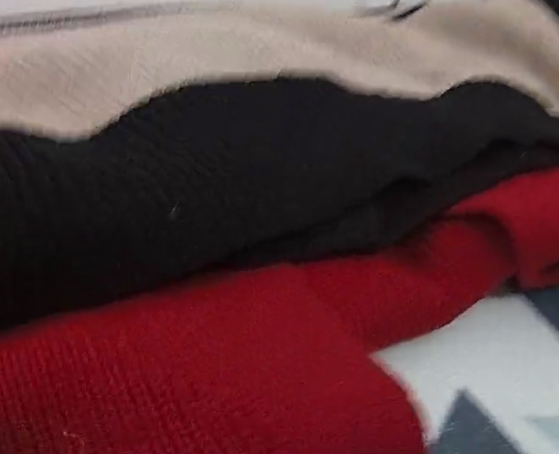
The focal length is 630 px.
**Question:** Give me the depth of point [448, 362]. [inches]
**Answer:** 8.8

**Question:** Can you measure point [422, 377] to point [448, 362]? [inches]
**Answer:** 0.6

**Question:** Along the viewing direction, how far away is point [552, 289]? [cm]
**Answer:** 27.5

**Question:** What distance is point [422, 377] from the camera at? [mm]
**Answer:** 215

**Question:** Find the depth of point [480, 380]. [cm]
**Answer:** 21.9

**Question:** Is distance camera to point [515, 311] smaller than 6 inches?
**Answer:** no

